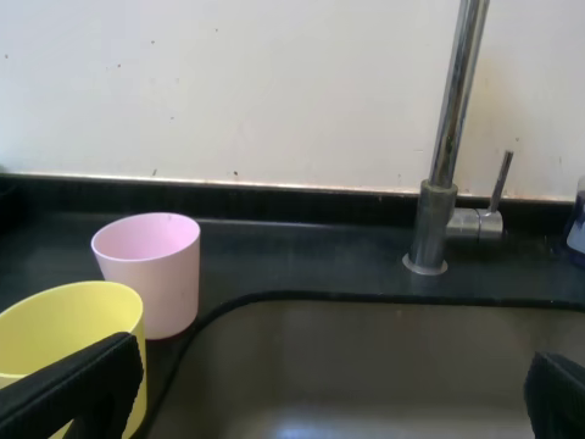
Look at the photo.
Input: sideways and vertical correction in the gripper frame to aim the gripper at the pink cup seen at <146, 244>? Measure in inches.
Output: The gripper should go 6.4 in to the left and 3.9 in down.
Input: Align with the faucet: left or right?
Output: Pretty sure it's right.
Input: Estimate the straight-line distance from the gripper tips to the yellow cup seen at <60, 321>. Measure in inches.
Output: 8.9 in, roughly.
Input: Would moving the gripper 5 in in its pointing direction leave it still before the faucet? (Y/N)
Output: Y
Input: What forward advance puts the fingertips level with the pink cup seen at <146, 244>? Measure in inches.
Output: Looks like 8.5 in.
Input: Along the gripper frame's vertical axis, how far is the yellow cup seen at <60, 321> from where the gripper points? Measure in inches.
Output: Move 3.6 in down.
